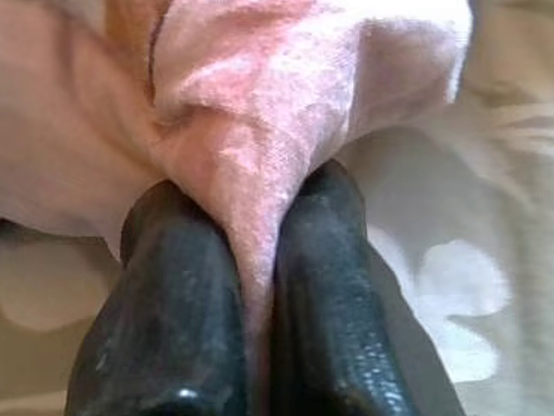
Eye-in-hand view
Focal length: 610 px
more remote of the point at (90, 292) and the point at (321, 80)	the point at (90, 292)
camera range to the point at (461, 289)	5.7 inches
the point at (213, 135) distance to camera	2.8 inches
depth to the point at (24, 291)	5.3 inches
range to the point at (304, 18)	2.9 inches
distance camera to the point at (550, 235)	5.9 inches
